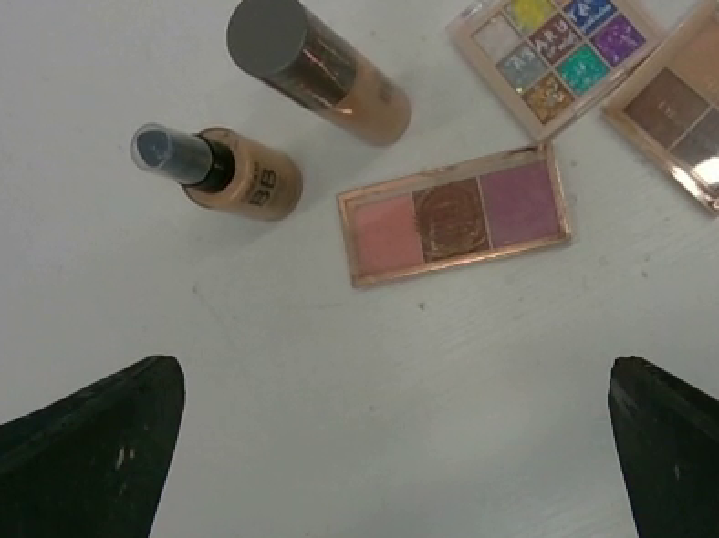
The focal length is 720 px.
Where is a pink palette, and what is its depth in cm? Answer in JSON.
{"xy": [495, 206], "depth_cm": 32.2}
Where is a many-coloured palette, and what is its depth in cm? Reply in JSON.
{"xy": [555, 33], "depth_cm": 31.7}
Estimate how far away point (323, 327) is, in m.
0.35
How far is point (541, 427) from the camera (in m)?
0.32
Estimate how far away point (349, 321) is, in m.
0.35
